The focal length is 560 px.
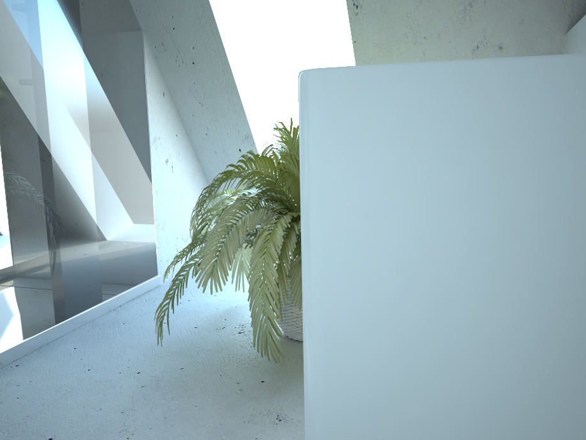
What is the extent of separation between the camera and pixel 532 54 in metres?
2.50

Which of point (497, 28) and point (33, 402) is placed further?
point (497, 28)

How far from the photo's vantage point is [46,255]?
7.62 ft

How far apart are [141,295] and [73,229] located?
629mm

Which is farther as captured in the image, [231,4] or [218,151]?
[218,151]

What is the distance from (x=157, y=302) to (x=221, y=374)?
3.09 feet

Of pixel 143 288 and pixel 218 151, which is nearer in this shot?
pixel 143 288

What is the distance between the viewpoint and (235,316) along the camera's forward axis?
8.57 ft

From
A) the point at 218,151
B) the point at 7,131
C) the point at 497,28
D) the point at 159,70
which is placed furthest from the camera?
the point at 218,151

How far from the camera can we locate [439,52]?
2604 millimetres

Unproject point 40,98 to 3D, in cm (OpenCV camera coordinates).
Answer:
(-101, -48, 226)

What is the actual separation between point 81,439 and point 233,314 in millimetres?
1082

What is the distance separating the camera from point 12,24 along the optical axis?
2110 mm

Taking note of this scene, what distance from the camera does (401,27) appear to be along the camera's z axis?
2.56m

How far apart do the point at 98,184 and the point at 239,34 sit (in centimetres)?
112

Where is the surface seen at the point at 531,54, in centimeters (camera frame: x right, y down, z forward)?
(107, -74, 250)

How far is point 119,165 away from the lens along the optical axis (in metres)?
2.76

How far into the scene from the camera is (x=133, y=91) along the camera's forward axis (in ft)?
9.34

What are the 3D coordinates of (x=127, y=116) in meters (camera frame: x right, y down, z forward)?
(-0.83, -0.52, 2.81)

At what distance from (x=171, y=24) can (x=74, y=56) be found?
23.5 inches

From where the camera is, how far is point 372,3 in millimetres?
2510

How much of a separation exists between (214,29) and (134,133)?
2.17ft

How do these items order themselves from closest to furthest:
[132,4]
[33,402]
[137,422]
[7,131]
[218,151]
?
[137,422], [33,402], [7,131], [132,4], [218,151]
